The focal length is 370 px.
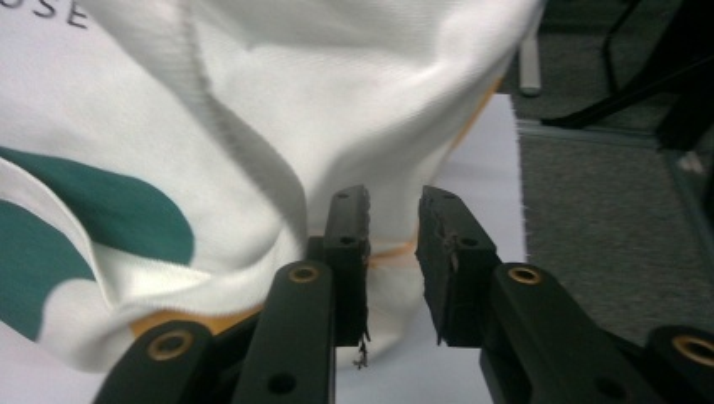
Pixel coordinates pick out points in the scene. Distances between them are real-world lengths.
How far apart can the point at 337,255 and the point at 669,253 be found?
3.766 ft

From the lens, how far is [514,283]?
6.7 cm

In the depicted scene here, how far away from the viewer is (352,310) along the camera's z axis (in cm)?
7.8

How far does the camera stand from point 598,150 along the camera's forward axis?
1.14 meters

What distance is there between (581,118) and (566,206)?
33.9 cm

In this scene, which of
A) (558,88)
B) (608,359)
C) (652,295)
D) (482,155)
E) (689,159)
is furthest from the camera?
(558,88)

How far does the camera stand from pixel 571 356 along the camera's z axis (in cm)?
5.1

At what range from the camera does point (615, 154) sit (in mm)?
1121

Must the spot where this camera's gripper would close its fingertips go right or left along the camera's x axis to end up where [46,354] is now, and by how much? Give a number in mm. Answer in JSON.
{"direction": "left", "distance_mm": 204}

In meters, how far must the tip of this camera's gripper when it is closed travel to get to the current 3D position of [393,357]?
0.14

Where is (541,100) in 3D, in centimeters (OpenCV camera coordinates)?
(67.3, -37.0, 132.6)

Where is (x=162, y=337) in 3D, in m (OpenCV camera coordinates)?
(-0.031, 0.021, 0.057)

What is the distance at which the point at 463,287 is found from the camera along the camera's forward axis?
77 mm

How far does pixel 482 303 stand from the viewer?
0.254 ft

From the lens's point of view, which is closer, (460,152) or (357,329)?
(357,329)

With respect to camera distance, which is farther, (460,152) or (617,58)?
(617,58)

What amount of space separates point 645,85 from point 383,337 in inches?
49.01

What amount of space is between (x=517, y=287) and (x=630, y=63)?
5.911ft

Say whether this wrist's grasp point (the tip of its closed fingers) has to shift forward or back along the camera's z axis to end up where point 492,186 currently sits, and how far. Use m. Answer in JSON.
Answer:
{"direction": "forward", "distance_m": 0.178}

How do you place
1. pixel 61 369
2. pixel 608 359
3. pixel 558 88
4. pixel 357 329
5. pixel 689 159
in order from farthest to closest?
pixel 558 88, pixel 689 159, pixel 61 369, pixel 357 329, pixel 608 359

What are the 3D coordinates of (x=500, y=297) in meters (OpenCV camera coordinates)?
(0.026, 0.017, 0.066)

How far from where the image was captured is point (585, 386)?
0.151 feet

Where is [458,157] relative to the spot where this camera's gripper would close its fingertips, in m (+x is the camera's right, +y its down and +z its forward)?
(0.078, -0.044, 0.200)

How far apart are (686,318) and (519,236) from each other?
856 millimetres

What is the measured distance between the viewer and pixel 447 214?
0.09 m

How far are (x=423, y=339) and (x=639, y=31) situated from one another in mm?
1960

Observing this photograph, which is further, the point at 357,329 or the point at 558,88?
the point at 558,88
